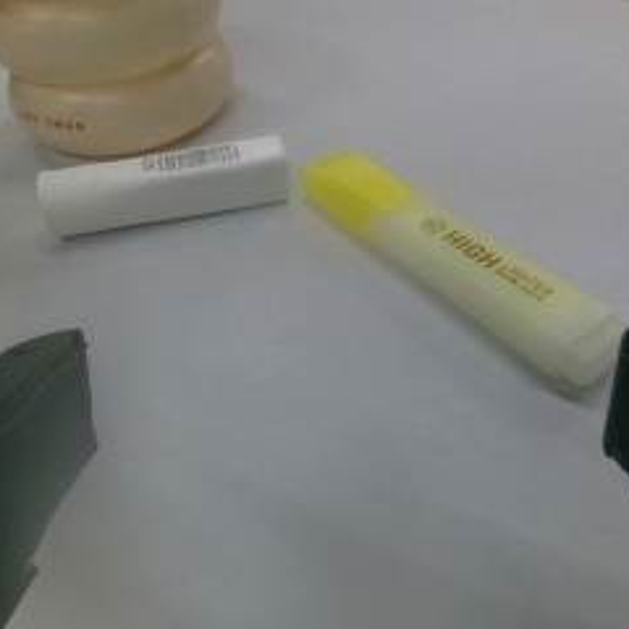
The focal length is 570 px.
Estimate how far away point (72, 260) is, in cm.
20.2
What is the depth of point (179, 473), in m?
0.139
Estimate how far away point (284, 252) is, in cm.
19.4
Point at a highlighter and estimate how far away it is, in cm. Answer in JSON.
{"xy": [549, 321], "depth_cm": 14.5}
